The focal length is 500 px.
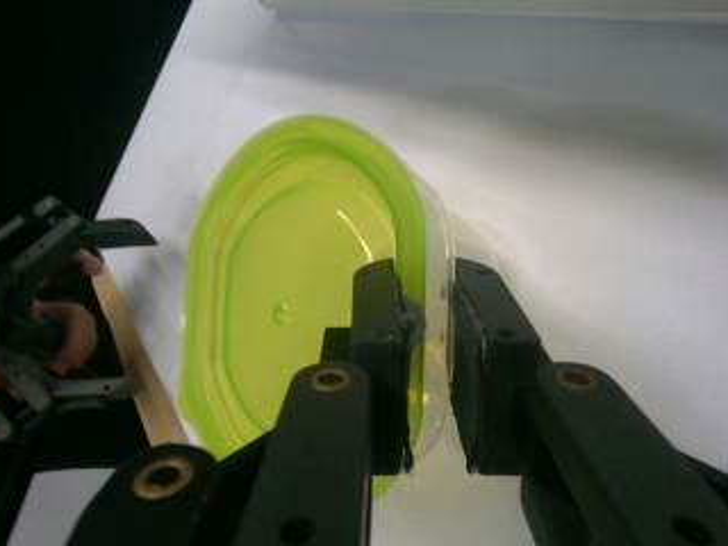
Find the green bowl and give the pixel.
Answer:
(285,296)

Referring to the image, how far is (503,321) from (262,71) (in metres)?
0.301

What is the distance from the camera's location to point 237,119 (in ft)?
1.108

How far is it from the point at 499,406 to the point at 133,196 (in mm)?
450

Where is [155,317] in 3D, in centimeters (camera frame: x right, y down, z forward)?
(-14.4, 3.1, 34.7)

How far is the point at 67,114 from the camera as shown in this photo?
51.6cm

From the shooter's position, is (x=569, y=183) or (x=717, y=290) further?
(x=569, y=183)

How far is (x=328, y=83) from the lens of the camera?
0.270m

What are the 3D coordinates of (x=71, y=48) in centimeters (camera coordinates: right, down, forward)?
(-29.1, -22.3, 49.8)

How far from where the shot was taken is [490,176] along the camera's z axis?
176 mm

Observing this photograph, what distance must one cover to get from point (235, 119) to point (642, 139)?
27.1cm

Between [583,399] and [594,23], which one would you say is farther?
[594,23]

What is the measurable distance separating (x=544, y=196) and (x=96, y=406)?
0.256 metres

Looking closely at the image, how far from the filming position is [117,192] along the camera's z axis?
1.616ft

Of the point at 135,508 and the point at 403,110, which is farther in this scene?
the point at 403,110

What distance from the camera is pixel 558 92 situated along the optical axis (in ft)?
0.540

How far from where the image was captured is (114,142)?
539 millimetres

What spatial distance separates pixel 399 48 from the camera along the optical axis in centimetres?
23.3
